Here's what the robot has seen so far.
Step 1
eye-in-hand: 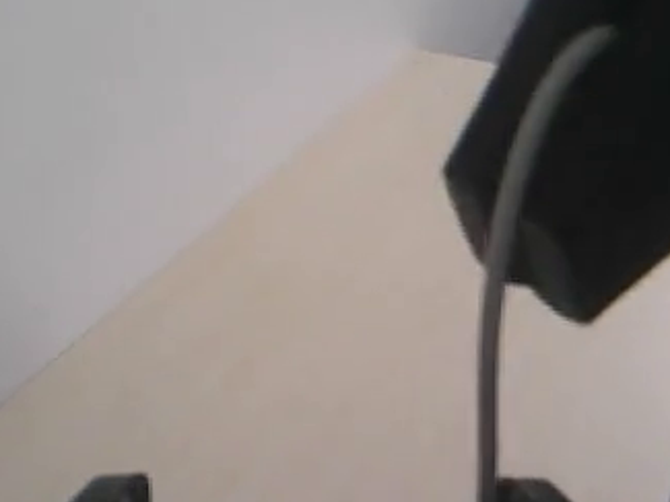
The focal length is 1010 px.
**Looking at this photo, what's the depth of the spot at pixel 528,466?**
Approximately 658 mm.

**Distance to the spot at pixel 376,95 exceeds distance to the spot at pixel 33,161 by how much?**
It's 352 mm farther away.

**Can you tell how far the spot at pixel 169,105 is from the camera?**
The spot at pixel 169,105 sits about 826 mm away.

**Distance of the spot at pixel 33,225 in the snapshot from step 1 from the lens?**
The camera is 741 mm from the spot at pixel 33,225 in the snapshot from step 1.

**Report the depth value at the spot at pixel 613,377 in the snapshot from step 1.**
It's 712 mm away.

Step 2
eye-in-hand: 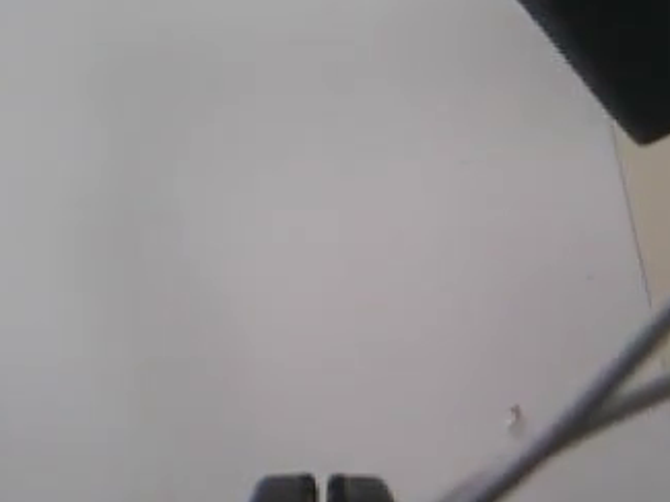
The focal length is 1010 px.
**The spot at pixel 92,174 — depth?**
Looks like 609 mm.

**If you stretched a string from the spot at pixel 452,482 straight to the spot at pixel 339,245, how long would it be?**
About 167 mm.

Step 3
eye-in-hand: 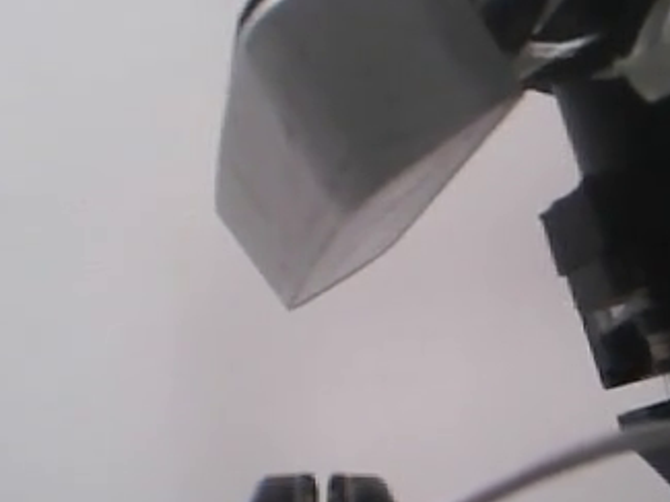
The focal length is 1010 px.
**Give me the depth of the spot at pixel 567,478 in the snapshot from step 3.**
It's about 698 mm away.

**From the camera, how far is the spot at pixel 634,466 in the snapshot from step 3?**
About 718 mm.

